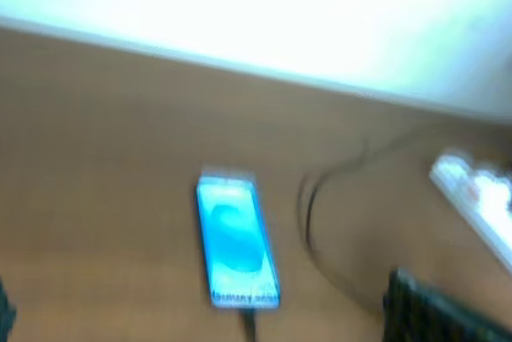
Q: Operator question: is the phone on the right of the gripper?
A: yes
Q: The phone: still ahead of the fingertips after they advance 120 mm in the direction they face?
A: yes
